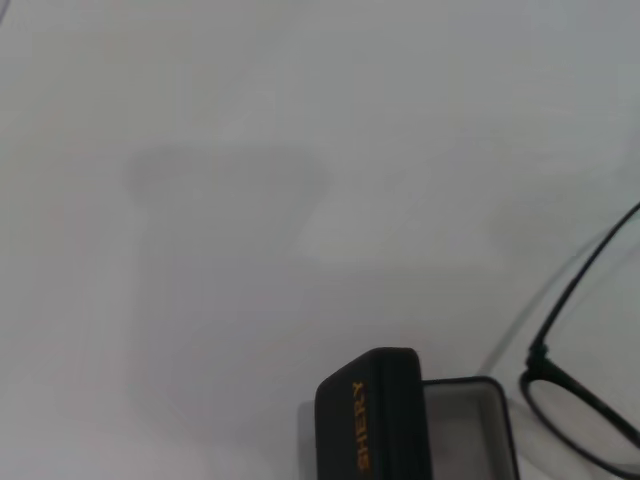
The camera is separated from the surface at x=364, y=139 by 34.2 centimetres.
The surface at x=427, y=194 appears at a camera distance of 32.4 centimetres.
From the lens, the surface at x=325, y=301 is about 30.1 centimetres away.
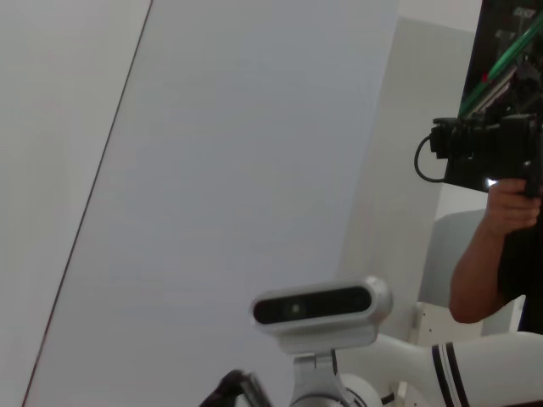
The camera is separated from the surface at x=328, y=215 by 75.2 centimetres.
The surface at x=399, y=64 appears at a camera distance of 163.9 centimetres.
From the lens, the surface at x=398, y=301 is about 155.6 centimetres away.
